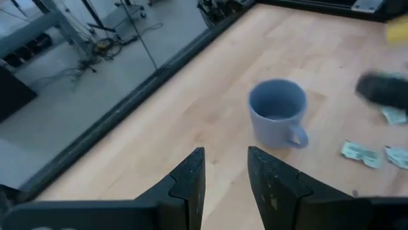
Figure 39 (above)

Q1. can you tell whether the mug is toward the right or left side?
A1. right

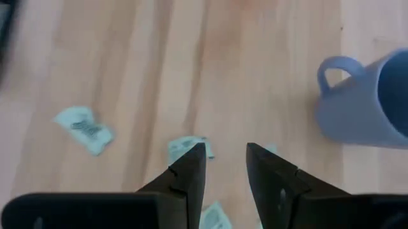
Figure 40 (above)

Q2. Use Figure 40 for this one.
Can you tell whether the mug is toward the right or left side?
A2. right

